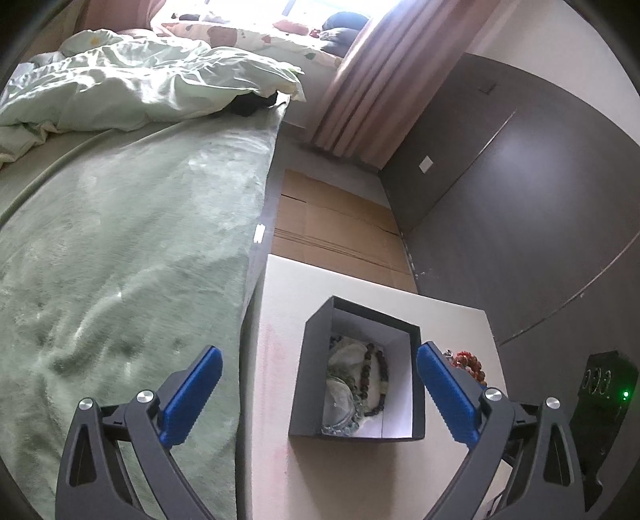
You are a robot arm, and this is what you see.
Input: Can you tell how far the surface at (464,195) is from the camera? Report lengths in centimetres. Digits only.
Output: 92.4
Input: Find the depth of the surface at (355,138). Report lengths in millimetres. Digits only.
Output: 1381
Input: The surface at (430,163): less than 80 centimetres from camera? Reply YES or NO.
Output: NO
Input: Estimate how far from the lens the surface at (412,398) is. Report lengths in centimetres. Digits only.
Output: 19.8
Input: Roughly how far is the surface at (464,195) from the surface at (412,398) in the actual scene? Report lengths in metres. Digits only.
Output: 1.029
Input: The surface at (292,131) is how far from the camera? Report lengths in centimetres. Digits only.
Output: 142.8
